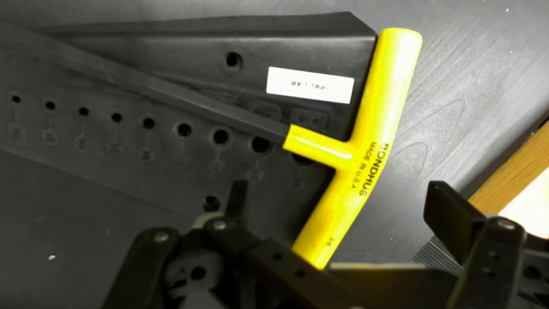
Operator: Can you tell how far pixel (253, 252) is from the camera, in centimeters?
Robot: 9.3 centimeters
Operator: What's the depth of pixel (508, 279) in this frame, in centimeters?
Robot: 8.3 centimeters
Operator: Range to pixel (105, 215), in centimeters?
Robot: 20.6 centimeters
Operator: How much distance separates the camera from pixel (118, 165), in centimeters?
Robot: 16.7 centimeters
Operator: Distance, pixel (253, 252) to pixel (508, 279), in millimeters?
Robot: 66 millimeters
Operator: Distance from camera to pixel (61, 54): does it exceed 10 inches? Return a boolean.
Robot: false
